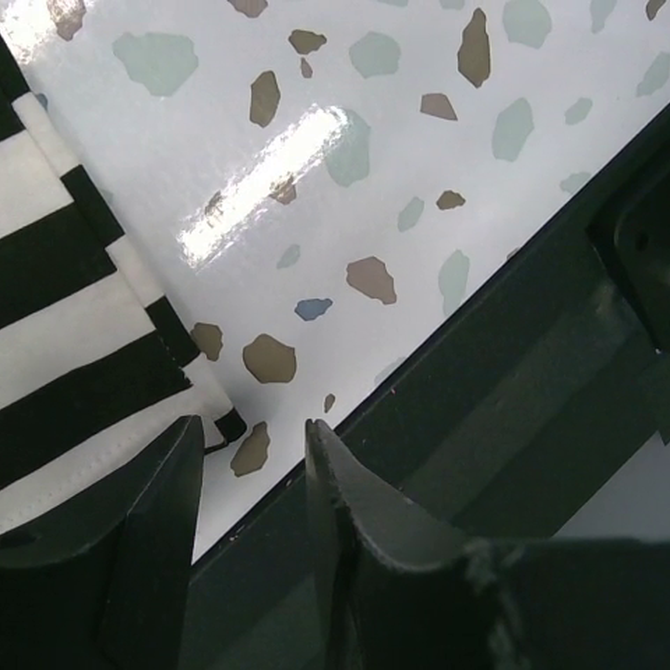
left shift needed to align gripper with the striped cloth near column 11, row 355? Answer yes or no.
Yes
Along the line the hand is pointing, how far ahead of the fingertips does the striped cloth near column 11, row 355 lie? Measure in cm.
Around 1.1 centimeters
